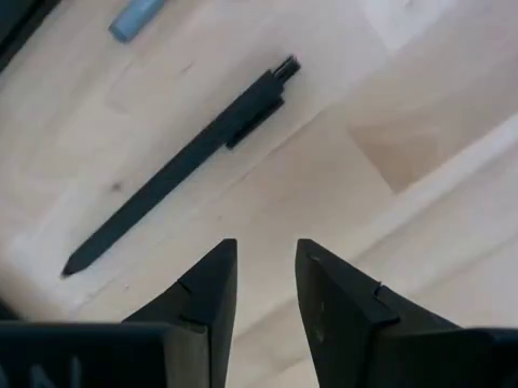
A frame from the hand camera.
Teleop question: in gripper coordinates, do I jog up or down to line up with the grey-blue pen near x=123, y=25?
up

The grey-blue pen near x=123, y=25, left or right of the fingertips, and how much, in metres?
0.052 metres to the left

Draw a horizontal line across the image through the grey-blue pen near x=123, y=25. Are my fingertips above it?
no

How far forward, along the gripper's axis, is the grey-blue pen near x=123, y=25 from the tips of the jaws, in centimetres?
~4.8 centimetres

